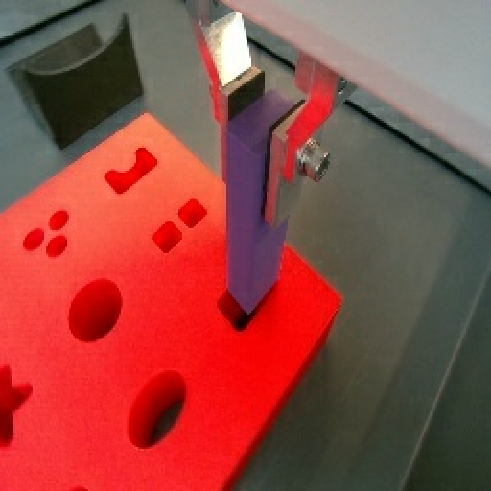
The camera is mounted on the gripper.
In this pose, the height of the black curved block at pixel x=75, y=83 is 67 millimeters.
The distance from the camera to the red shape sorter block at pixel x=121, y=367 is 182 millimeters.
